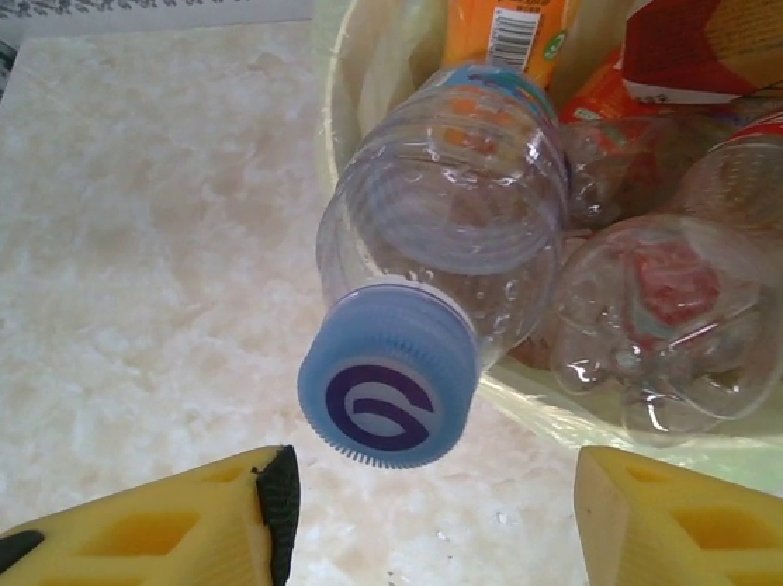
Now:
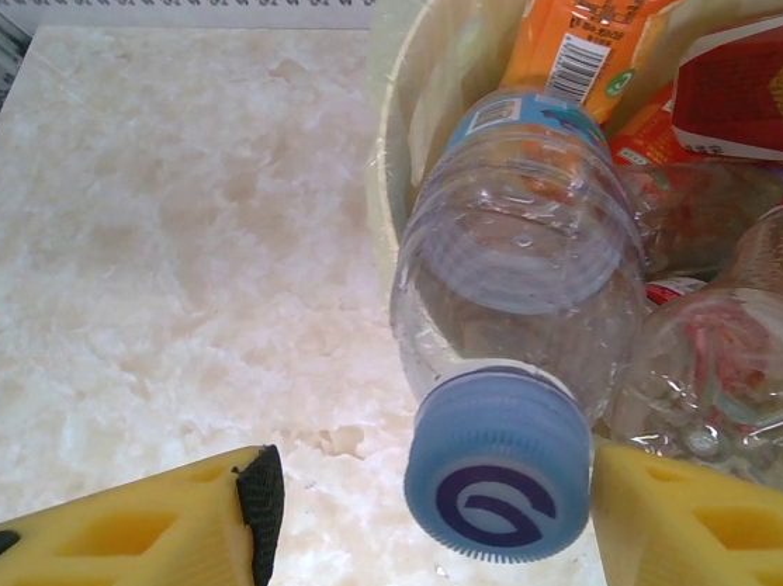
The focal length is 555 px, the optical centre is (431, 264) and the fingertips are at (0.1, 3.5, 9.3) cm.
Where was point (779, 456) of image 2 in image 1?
[692, 364]
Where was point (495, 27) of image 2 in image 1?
out of view
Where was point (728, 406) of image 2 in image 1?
[645, 322]
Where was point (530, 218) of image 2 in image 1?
[447, 165]
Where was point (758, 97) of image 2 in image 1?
[695, 42]
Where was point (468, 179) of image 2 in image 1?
[390, 134]
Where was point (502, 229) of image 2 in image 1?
[422, 177]
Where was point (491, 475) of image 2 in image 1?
[370, 375]
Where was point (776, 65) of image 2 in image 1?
[710, 8]
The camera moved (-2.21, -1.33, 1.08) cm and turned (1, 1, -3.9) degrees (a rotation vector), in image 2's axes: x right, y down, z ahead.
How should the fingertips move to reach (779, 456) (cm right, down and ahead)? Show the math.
In image 1: (692, 364)
Lens distortion: small
Without the rotation = (692, 364) rotated by (-1, -1, 3.9) degrees = (674, 390)
Shift in x = 674 − 779 = -105 px
Pixels from centre = 674 − 431 = 243 px
Depth = (focal length × move right − pixels from centre × move ahead) / shift = (555 × (-2.21) − 243 × 1.08) / (-105) = (-1226.55 − 262.44) / (-105) = -1488.99 / (-105) = 14.2 cm
Right of the camera = (x − centre x) × depth / focal length = (779 − 431) × 14.2 / 555 = 8.9 cm
Down from the camera = (y − centre y) × depth / focal length = (456 − 264) × 14.2 / 555 = 4.9 cm
From the fingertips = (right, down, depth) − fingertips = (8.9, 4.9, 14.2) − (0.1, 3.5, 9.3) = (8.8, 1.4, 4.9) cm
Would the fingertips close on that exact spot? no
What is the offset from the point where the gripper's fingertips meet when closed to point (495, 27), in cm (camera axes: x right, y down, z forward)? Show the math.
In image 1: out of view, so can't triangulate
Estimated depth ≈ 26.1 cm
Right of the camera = (x − centre x) × depth / focal length = (495 − 431) × 26.1 / 555 = 3.0 cm
Down from the camera = (y − centre y) × depth / focal length = (27 − 264) × 26.1 / 555 = -11.1 cm
From the fingertips = (right, down, depth) − fingertips = (3.0, -11.1, 26.1) − (0.1, 3.5, 9.3) = (2.9, -14.6, 16.8) cm
Would the fingertips close on that exact spot? no
